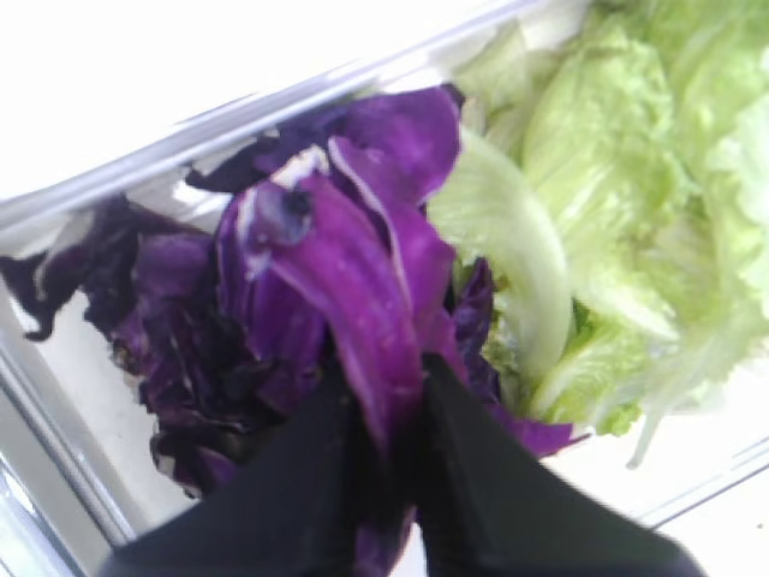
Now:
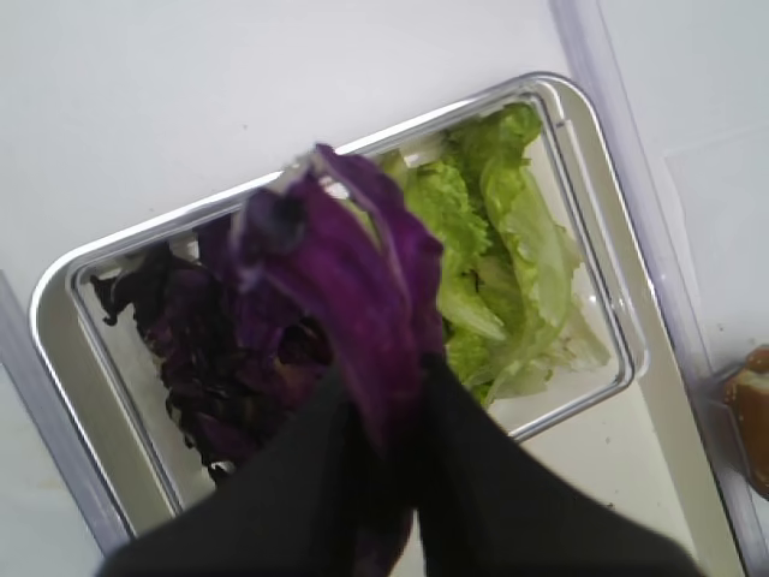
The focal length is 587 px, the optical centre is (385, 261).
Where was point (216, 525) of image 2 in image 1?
on the gripper
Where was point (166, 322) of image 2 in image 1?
[139, 324]
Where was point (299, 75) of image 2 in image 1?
out of view
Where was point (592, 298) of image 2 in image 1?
out of view
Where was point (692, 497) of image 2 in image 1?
out of view
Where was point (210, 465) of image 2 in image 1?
hidden
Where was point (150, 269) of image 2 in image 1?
[103, 241]
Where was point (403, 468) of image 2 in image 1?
on the gripper
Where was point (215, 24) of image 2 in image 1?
out of view
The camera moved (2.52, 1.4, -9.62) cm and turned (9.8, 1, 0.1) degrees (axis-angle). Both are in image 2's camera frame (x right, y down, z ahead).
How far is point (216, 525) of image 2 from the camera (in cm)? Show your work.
In image 1: it moves with the camera, so can't triangulate
Estimated depth ≈ 6.2 cm
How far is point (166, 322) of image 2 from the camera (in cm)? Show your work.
In image 1: (139, 324)
Lens distortion: small
With the camera's turn undone = (139, 324) rotated by (-9.8, -1, -0.1) degrees = (118, 430)
Disparity in y = 430 − 322 = 108 px
Pixels from centre = 430 − 261 = 169 px
Depth = (focal length × move down − pixels from centre × move ahead) ÷ disparity = (587 × 1.4 − 169 × (-9.62)) ÷ 108 = (821.8 − (-1625.78)) ÷ 108 = 2447.58 ÷ 108 = 22.7 cm
